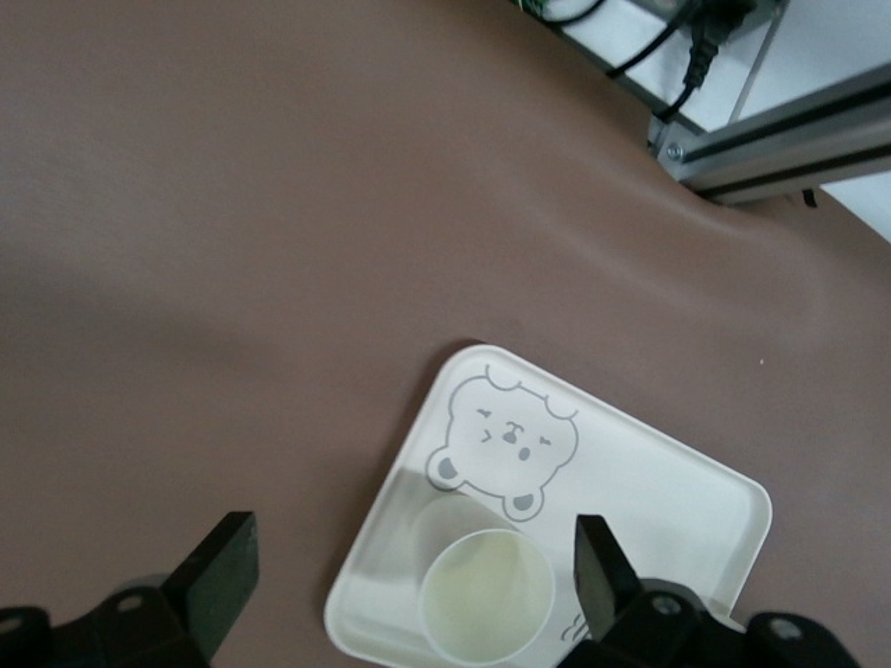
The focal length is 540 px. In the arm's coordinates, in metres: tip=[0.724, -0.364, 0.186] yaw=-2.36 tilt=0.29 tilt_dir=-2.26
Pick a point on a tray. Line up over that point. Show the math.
Tray: pixel (688, 518)
Where the gripper would land: (350, 423)
Error right in the image ≈ 0.257 m
Error up in the image ≈ -0.096 m
Image right, in the arm's axes = (cos(yaw), sin(yaw)) = (cos(-2.36), sin(-2.36)) = (-0.710, -0.704)
Image up, in the arm's axes = (-sin(yaw), cos(yaw)) = (0.704, -0.710)
Move = error right × image right + error up × image up = 0.257 × (-0.710, -0.704) + (-0.096) × (0.704, -0.710) = (-0.250, -0.113) m
Goal = tip + move = (0.724, -0.364) + (-0.250, -0.113) = (0.474, -0.477) m
Distance to move = √((-0.250)² + (-0.113)²) = 0.274 m
Lined up already (within 0.02 m)? 0.274 ≥ 0.02, so no
